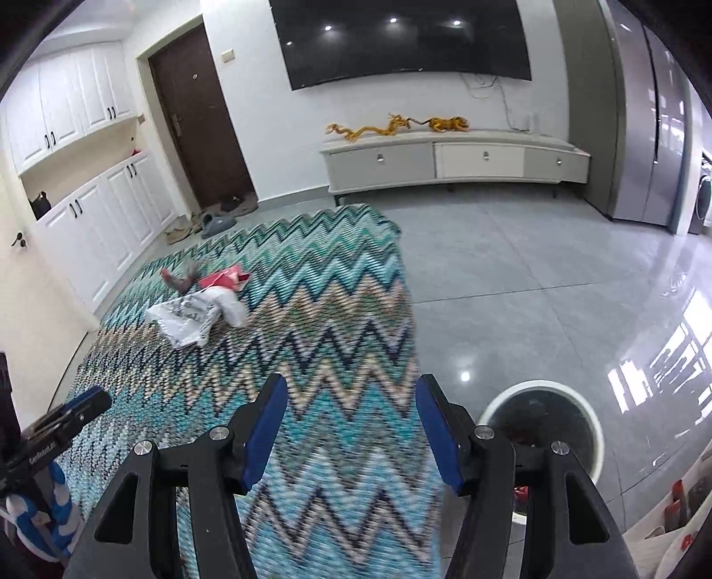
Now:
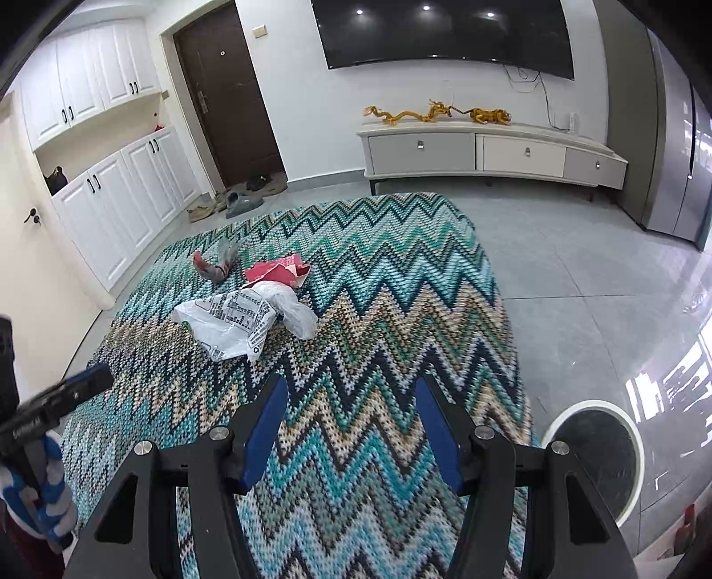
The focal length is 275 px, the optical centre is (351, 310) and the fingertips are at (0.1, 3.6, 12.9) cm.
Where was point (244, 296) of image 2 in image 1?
[195, 298]
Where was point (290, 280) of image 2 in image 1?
[232, 285]
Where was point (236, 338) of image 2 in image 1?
[190, 330]
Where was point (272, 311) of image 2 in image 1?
[215, 307]
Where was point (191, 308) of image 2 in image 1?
[159, 310]
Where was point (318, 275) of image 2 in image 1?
[255, 280]
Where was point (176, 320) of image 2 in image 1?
[149, 321]
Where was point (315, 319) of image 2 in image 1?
[248, 312]
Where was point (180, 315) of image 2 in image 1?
[151, 316]
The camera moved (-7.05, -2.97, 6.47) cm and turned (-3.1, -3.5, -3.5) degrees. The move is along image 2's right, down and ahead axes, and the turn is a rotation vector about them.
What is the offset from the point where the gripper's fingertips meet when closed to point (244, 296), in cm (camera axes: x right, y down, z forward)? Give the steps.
In image 1: (195, 298)
Lens distortion: too large to triangulate
Depth by eye ≈ 24.5 cm
Right of the camera ≈ -10.1 cm
Down from the camera ≈ -1.3 cm
Offset = (right, down, depth) - fingertips = (-10.1, -1.3, 24.5) - (0.1, 3.6, 12.9) = (-10.2, -4.9, 11.6) cm
Between the fingers? no
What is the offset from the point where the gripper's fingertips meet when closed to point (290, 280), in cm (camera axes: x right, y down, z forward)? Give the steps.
In image 1: (232, 285)
Lens distortion: too large to triangulate
Depth by eye ≈ 28.4 cm
Right of the camera = (x - centre x) * depth / focal length = (290 - 351) * 28.4 / 275 = -6.3 cm
Down from the camera = (y - centre y) * depth / focal length = (280 - 310) * 28.4 / 275 = -3.1 cm
Offset = (right, down, depth) - fingertips = (-6.3, -3.1, 28.4) - (0.1, 3.6, 12.9) = (-6.4, -6.7, 15.5) cm
Between the fingers? no
